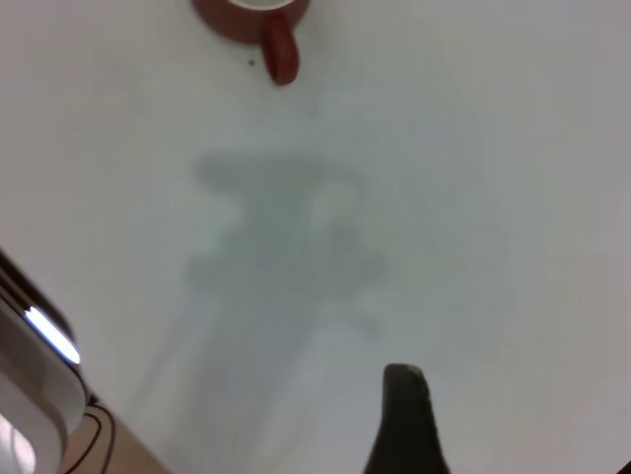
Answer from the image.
Give me the direct distance from the spot at (120, 425) to the spot at (501, 156).
A. 64.2 cm B. 39.0 cm
Answer:
B. 39.0 cm
Give me the direct distance from the spot at (526, 101) to the spot at (35, 334).
A. 96.5 cm B. 459.7 cm C. 44.2 cm D. 210.6 cm
Answer:
C. 44.2 cm
Give me the direct distance from the spot at (393, 333) to the spot at (316, 430).
A. 16.2 cm B. 10.8 cm
Answer:
B. 10.8 cm
The spot at (316, 430) — depth?
A. 83.8 cm B. 52.6 cm
Answer:
B. 52.6 cm
